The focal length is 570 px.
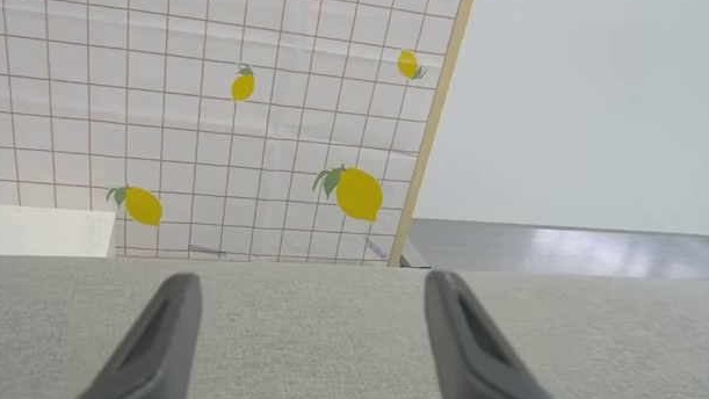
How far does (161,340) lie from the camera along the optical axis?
0.081m

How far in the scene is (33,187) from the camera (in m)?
0.757

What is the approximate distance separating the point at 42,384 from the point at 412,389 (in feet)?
0.560

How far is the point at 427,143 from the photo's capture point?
35.21 inches

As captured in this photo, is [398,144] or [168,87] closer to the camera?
[168,87]

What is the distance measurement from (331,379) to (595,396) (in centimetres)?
14.3

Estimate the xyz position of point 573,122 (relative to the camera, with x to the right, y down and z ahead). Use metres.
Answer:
(0.425, -0.150, 1.177)

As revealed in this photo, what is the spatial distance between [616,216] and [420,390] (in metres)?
1.179

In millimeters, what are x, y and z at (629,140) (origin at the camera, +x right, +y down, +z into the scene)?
(558, -118, 1236)

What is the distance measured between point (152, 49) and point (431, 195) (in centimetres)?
62.5

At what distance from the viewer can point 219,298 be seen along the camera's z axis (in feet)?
1.047

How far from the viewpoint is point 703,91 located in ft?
4.046

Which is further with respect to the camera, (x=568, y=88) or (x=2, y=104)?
(x=568, y=88)

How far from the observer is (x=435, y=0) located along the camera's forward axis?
809 millimetres

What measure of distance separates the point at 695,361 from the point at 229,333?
11.27 inches

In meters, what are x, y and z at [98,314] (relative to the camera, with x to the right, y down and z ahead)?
(-0.134, 0.060, 0.278)

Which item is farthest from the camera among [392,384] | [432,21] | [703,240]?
[703,240]

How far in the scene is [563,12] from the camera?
107.0 centimetres

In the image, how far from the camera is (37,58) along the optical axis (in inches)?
27.22

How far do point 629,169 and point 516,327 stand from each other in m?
1.041

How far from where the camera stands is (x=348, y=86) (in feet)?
2.705

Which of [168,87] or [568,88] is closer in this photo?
[168,87]

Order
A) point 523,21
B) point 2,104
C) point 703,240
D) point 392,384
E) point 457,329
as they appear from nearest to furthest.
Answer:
point 457,329
point 392,384
point 2,104
point 523,21
point 703,240
